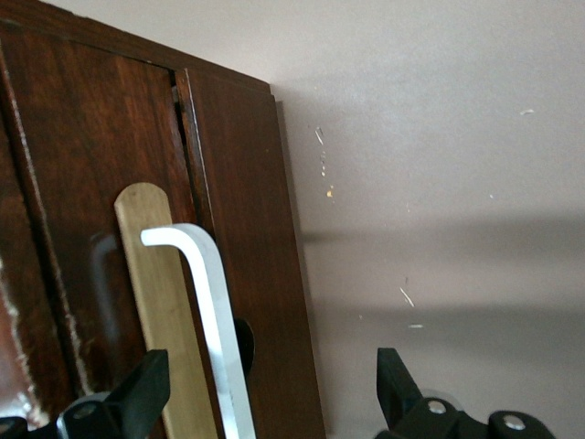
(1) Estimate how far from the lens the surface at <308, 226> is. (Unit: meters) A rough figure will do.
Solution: 0.30m
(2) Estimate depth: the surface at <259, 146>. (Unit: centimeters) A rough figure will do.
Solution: 25cm
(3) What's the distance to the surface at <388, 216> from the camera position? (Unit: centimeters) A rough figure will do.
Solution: 27cm
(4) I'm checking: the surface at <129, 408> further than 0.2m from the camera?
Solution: no
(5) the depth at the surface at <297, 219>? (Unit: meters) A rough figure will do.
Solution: 0.30m
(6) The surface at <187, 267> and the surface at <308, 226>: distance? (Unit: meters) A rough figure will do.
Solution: 0.14m
